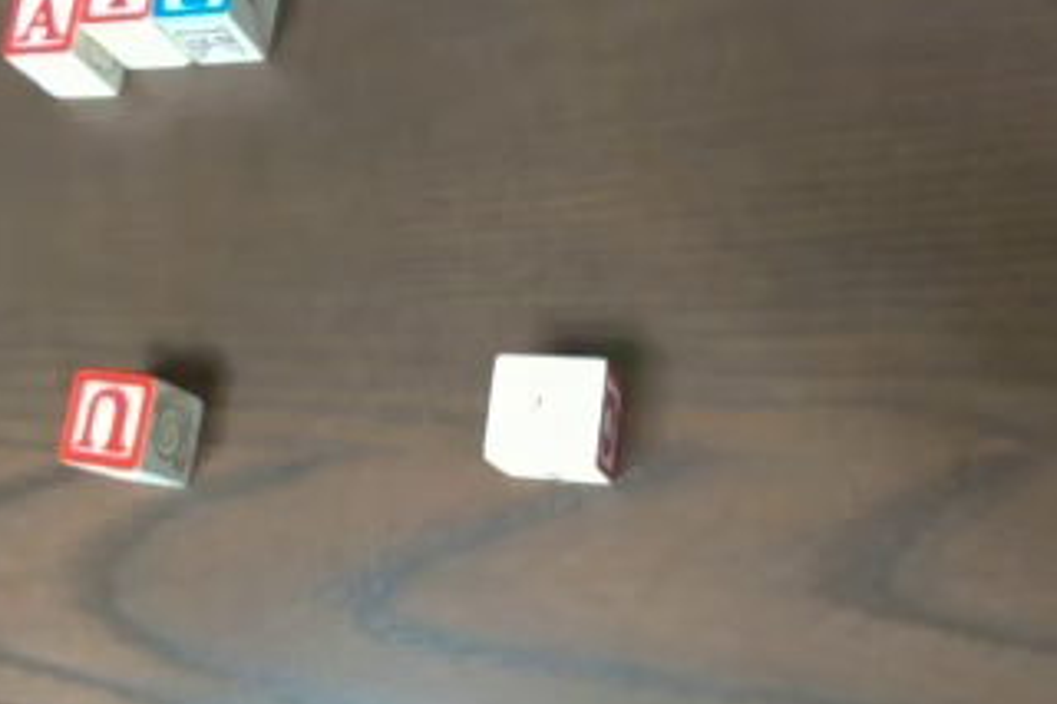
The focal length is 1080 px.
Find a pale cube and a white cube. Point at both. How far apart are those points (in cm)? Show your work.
Pale cube: pixel (216, 11), depth ≈ 34.3 cm
White cube: pixel (553, 414), depth ≈ 28.1 cm
Gap across the image ≈ 16.6 cm
Depth gap = 34.3 - 28.1 = 6.2 cm
Straight-line distance = √(gap across the image² + depth gap²) = √(16.6² + 6.2²) = 17.7 cm
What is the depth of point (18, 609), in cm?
36.6
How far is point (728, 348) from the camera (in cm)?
29.8
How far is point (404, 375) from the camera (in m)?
0.331
